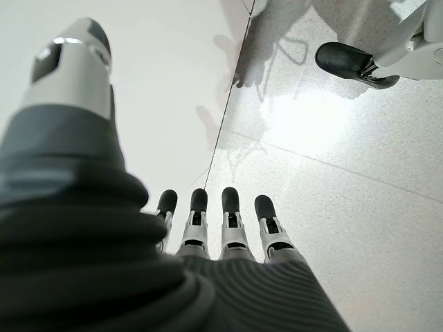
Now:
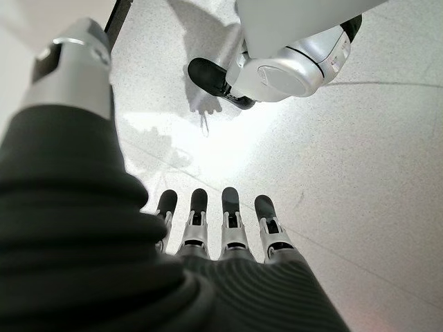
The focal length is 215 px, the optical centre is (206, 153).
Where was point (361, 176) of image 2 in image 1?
out of view
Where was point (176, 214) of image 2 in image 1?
[316, 200]
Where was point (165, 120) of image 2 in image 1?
[293, 115]
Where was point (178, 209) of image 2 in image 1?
[318, 195]
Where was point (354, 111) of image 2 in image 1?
out of view
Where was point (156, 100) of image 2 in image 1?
[282, 99]
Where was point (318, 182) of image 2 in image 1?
out of view
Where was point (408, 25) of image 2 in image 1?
out of view
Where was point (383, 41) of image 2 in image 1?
out of view
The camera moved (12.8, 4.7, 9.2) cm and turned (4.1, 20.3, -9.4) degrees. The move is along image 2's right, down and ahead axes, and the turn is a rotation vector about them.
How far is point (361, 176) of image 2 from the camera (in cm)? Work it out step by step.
Match in image 1: out of view, so can't triangulate
Estimated depth ≈ 56.7 cm
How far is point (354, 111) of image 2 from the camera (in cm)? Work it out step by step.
Match in image 1: out of view, so can't triangulate
Estimated depth ≈ 54.5 cm
